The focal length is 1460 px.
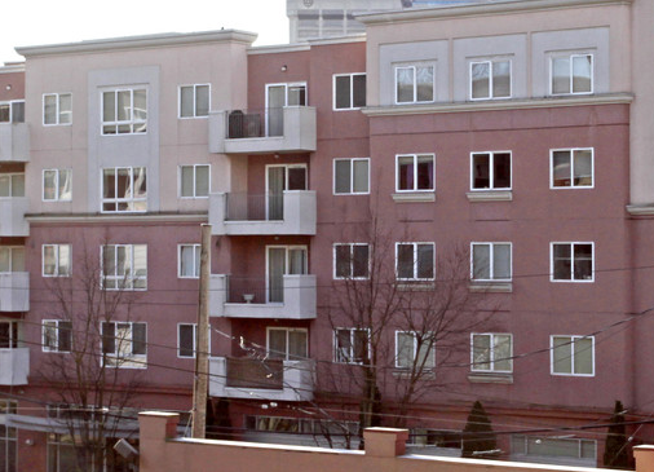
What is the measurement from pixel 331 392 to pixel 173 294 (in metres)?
7.73

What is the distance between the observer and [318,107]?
52.9 m

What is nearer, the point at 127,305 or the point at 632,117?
the point at 632,117

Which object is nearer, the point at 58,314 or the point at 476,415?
the point at 476,415

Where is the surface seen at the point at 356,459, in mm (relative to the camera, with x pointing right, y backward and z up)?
(591, -30113, -4575)

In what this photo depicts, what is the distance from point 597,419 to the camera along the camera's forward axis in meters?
46.5

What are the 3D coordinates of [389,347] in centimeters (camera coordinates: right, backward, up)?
(211, -4954, -374)

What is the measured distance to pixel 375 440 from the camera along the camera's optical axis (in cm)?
3027

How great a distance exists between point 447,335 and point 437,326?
26.7 inches

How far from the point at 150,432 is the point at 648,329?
20168 mm

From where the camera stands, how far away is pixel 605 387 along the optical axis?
46.6 metres

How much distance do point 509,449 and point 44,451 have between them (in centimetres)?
1904

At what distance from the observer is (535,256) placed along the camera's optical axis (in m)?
48.2

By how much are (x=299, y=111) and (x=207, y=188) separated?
197 inches

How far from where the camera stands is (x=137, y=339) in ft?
181

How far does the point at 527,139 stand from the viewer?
48.5 m

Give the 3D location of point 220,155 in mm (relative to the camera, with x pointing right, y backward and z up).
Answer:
(-3946, -53957, 2965)

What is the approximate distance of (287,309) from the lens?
170ft

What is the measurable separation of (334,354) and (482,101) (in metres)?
10.2

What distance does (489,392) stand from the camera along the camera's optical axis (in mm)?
48128
